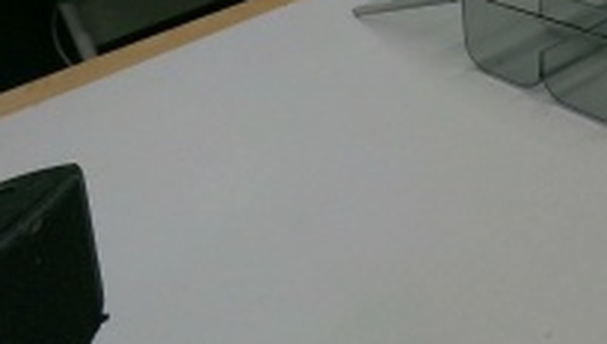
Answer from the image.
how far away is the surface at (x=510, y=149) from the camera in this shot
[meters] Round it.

The depth is 0.30 m.

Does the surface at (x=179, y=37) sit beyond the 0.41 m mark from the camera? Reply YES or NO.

YES

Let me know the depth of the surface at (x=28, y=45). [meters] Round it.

It's 1.88 m away.

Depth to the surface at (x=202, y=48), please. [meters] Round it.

I'd estimate 0.49 m.

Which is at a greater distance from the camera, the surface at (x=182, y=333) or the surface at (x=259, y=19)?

The surface at (x=259, y=19) is farther.

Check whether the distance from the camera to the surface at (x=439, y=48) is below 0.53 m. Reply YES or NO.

YES

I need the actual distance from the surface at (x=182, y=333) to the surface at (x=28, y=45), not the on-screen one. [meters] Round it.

Close to 1.83 m.

